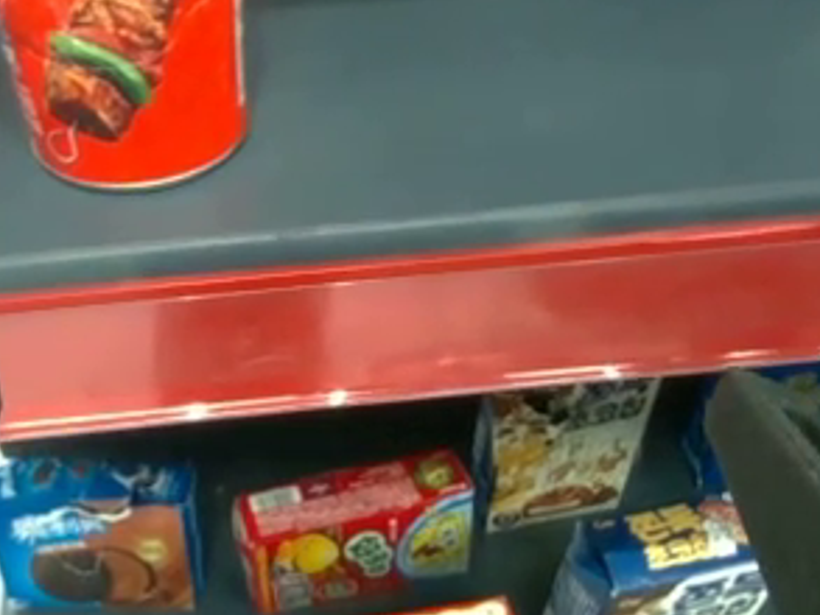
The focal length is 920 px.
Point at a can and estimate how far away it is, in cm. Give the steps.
Pixel: (116, 1)
Endpoints: (9, 60), (242, 60)
Size in the image = 242 - 9 = 233 px
Physical size: about 6.4 cm
Depth = focal length * physical size / size in the image = 920 * 6.4 / 233 = 25.3 cm
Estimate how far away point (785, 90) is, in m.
0.291
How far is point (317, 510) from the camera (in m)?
0.611
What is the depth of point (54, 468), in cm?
62.7
